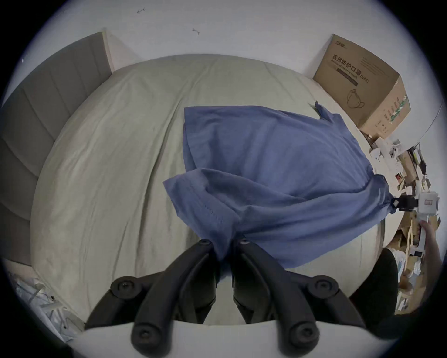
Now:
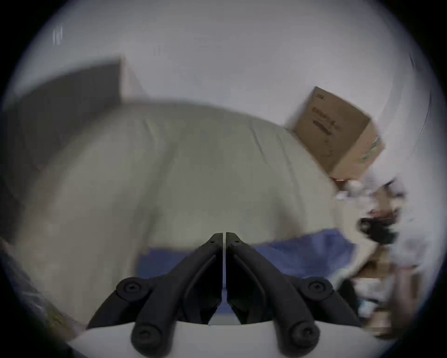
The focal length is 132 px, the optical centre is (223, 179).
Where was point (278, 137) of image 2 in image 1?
[301, 83]
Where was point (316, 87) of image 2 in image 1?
[333, 35]
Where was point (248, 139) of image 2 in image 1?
[270, 82]
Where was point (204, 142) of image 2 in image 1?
[218, 85]
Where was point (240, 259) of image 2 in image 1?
on the gripper
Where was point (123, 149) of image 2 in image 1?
[117, 112]
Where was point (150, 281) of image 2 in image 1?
on the gripper
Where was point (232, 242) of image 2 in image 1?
on the gripper
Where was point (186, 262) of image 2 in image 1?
on the gripper
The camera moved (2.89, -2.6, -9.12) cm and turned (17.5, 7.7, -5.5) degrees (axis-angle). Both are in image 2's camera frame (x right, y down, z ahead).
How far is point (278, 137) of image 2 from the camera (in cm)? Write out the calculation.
Same point in image 1: (301, 83)
Lens distortion: too large to triangulate
Depth by eye ≈ 80.7 cm
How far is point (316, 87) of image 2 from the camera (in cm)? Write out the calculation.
Same point in image 1: (333, 35)
Lens distortion: too large to triangulate
Depth by eye ≈ 78.1 cm
